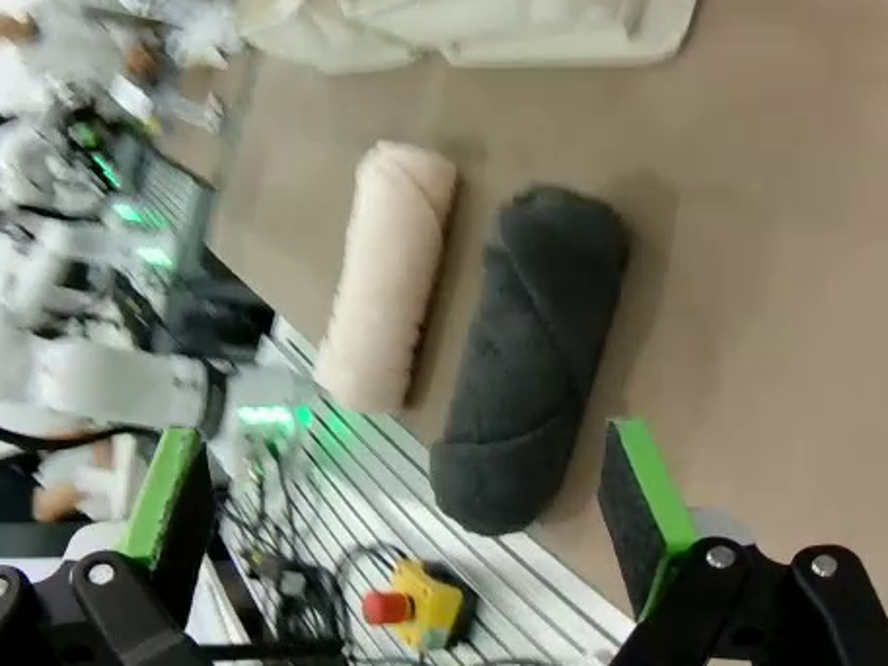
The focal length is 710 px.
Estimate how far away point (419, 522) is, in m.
0.759
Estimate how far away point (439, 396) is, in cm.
54.1
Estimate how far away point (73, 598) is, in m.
0.087
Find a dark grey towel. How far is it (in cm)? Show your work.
Position in the image: (555, 256)
Edges: (482, 532), (573, 193)
Apparent span = √((573 − 482)² + (532 − 193)²) = 351 px
Real span ≈ 20.3 cm
Depth = focal length × real span / apparent span = 710 × 20.3 / 351 = 41.1 cm
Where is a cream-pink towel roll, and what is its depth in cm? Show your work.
Position in the image: (404, 193)
Edges: (357, 410), (412, 147)
Apparent span = √((412 − 357)² + (410 − 147)²) = 269 px
Real span ≈ 21.3 cm
Depth = focal length × real span / apparent span = 710 × 21.3 / 269 = 56.2 cm
